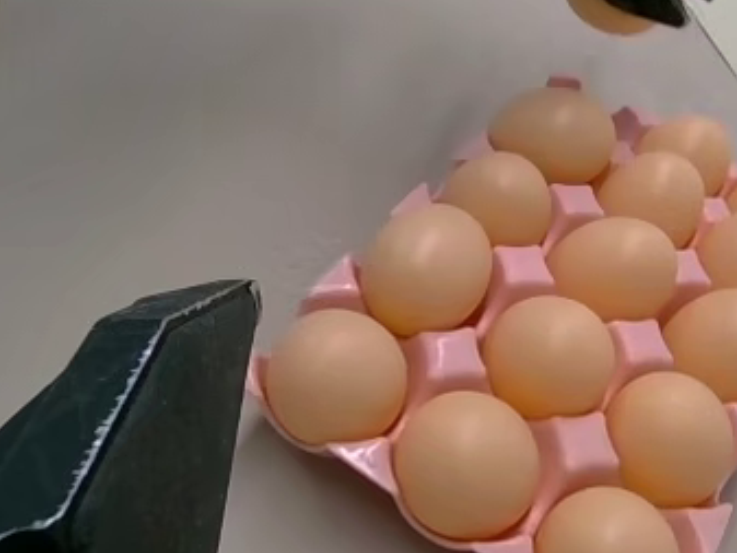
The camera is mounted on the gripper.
Estimate the true distance between the spot at pixel <204, 425> and the spot at pixel <554, 248>.
[a] 50 cm
[b] 109 cm
[c] 23 cm
[d] 240 cm
=> c
Estimate the true distance between the spot at pixel <508, 333> and the spot at pixel <344, 250>.
[a] 9 cm
[b] 6 cm
[c] 18 cm
[d] 13 cm
=> a
Estimate the true distance between the spot at pixel <718, 221> and the spot at pixel <480, 318>.
[a] 20 cm
[b] 11 cm
[c] 36 cm
=> b
What is the distance between the camera and the spot at pixel <554, 248>?
[a] 30 cm
[b] 17 cm
[c] 10 cm
=> a
Of the spot at pixel <480, 318> and the spot at pixel <281, 401>, which is a longer way from the camera?
[a] the spot at pixel <281, 401>
[b] the spot at pixel <480, 318>
=> b
Estimate the camera's range to the spot at pixel <344, 250>.
[a] 70 cm
[b] 152 cm
[c] 32 cm
=> c
Find out if the spot at pixel <508, 333> is farther than 10 cm from the camera
[a] Yes
[b] No
=> a
The spot at pixel <718, 221> and the spot at pixel <204, 425>: which one is nearer to the camera?
[a] the spot at pixel <204, 425>
[b] the spot at pixel <718, 221>
=> a
